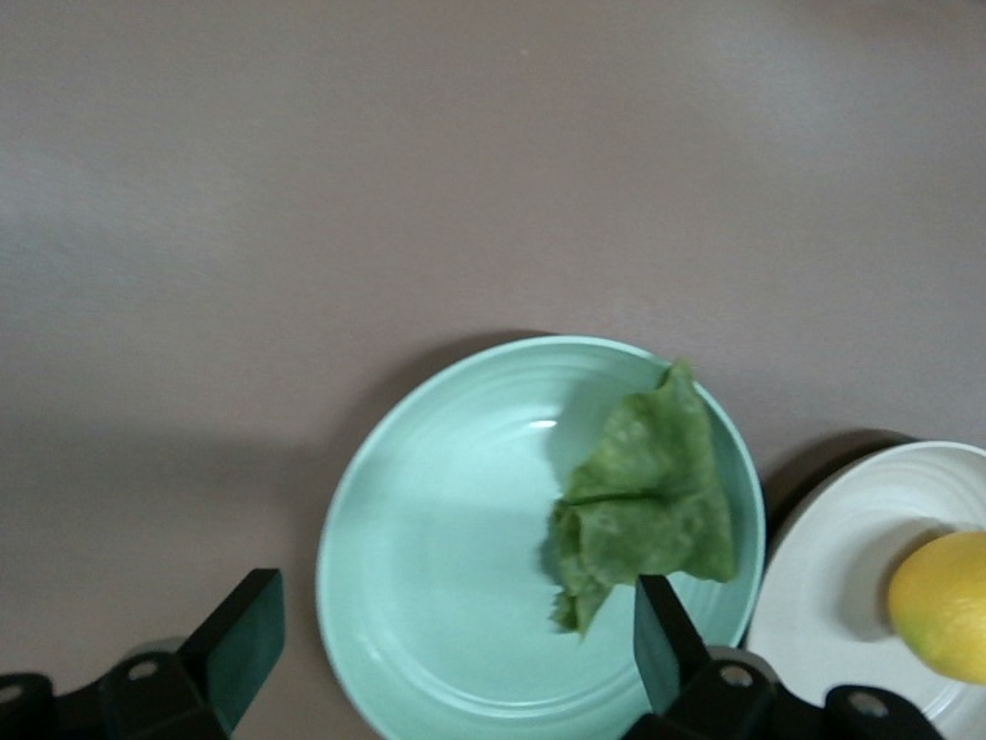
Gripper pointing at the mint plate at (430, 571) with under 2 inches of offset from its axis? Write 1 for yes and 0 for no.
1

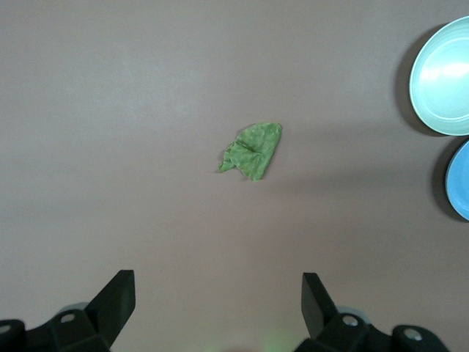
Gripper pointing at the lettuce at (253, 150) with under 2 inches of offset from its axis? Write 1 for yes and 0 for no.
0

